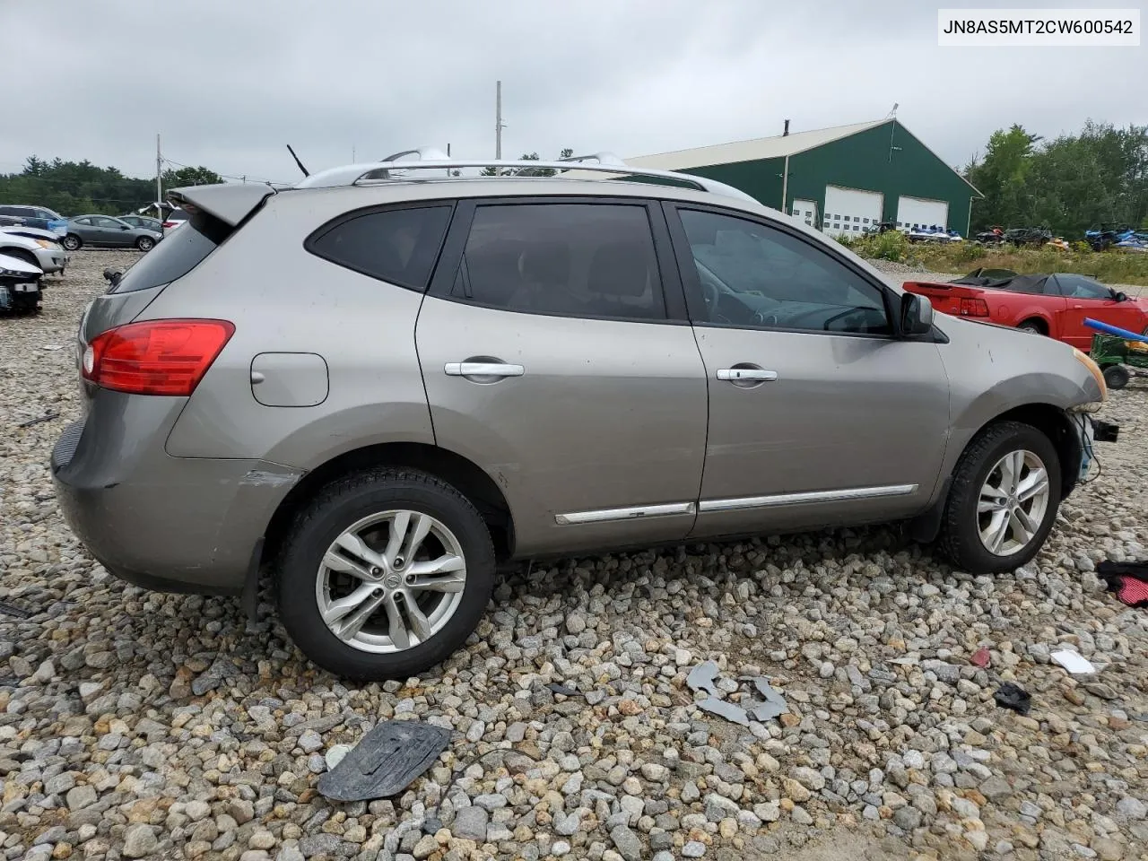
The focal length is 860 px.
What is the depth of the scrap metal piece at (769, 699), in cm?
316.6
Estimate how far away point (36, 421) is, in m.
7.11
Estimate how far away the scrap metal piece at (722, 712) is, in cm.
309.6
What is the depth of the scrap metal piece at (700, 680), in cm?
329.5
